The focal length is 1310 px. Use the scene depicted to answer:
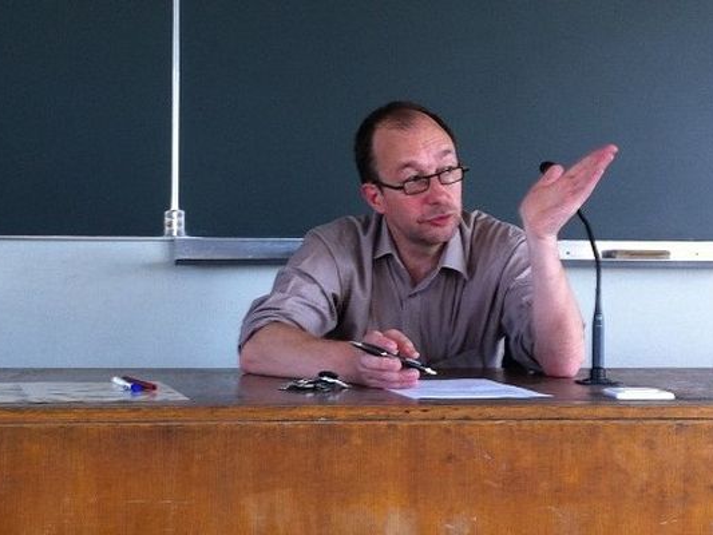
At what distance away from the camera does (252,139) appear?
11.0ft

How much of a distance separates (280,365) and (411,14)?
4.36ft

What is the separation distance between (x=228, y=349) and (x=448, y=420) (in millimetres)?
1671

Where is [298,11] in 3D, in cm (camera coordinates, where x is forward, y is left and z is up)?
(336, 15, 66)

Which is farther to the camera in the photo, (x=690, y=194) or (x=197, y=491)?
(x=690, y=194)

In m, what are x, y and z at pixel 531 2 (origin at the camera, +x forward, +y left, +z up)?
(3.46, -0.46, 0.70)

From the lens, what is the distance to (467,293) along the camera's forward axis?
2.80 m

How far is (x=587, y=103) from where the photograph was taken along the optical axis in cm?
347

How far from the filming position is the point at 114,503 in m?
1.74

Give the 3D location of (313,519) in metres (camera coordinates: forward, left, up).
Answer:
(1.77, 0.06, -0.34)

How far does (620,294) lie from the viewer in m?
3.53

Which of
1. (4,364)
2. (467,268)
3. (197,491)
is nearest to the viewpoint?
(197,491)

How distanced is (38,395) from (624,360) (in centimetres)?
198

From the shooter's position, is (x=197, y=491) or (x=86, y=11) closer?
(x=197, y=491)

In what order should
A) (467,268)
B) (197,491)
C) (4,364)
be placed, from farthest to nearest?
(4,364)
(467,268)
(197,491)

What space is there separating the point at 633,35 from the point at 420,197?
41.2 inches

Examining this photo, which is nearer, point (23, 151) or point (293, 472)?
point (293, 472)

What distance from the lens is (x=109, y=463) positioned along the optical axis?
1738 mm

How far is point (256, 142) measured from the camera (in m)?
3.35

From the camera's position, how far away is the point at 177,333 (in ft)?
11.2

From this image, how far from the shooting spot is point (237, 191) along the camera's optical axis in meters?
3.34

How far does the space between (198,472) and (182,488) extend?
0.10 ft

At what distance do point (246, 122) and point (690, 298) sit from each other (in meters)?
1.29
